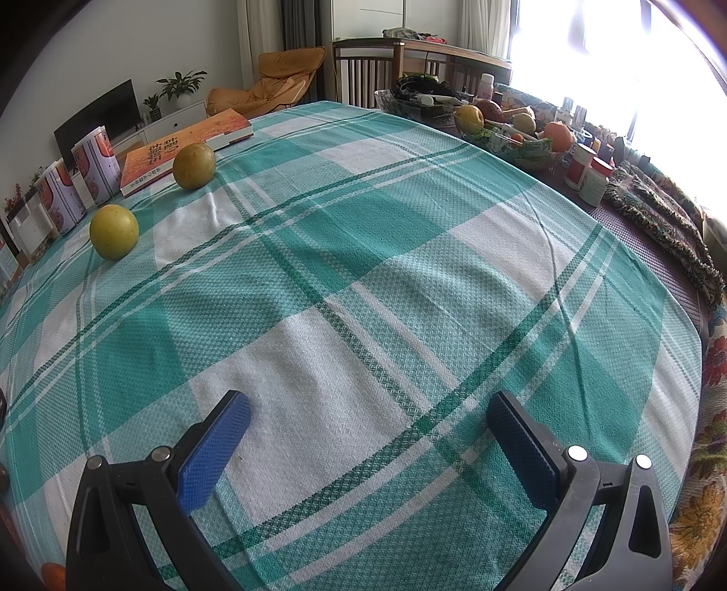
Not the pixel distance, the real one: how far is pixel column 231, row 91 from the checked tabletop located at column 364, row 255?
204 centimetres
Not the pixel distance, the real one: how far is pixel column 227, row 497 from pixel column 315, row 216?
18 centimetres
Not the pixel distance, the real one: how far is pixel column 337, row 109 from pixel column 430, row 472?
50 centimetres
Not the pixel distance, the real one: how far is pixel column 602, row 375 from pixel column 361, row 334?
13 centimetres
